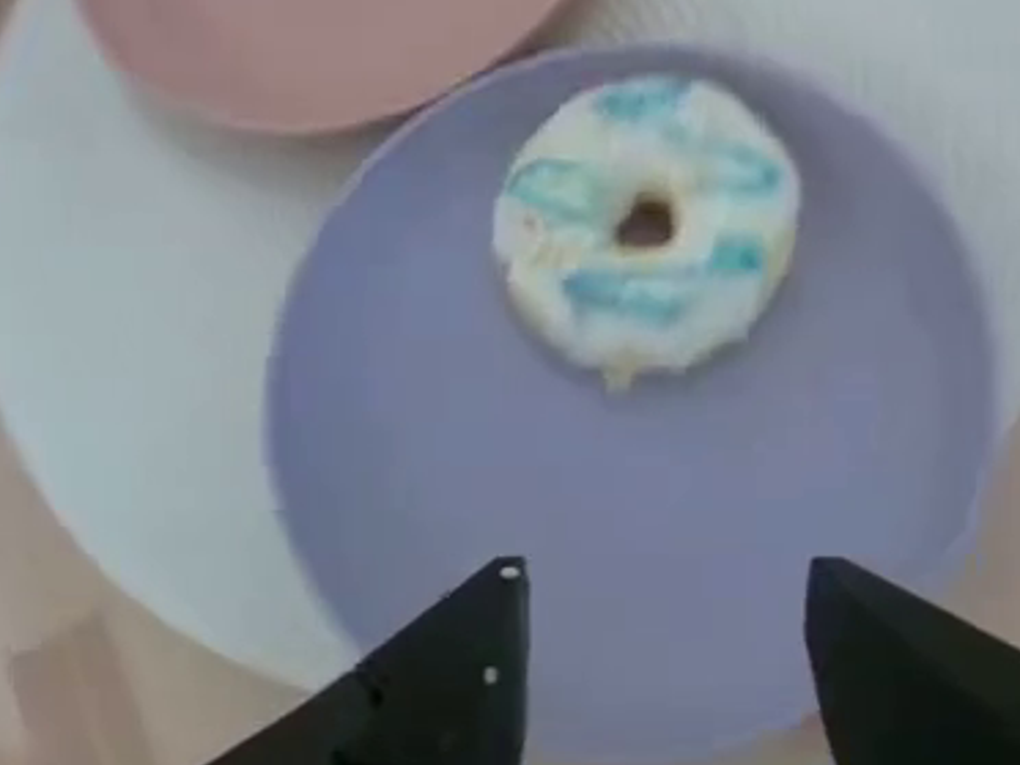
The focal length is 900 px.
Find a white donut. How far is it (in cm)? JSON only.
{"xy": [651, 157], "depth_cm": 23.7}
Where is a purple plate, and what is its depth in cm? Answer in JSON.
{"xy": [670, 489], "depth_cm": 24.9}
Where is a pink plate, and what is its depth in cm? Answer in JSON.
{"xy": [286, 34], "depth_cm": 29.7}
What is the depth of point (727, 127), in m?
0.235
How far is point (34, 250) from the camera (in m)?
0.304
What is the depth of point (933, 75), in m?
0.261
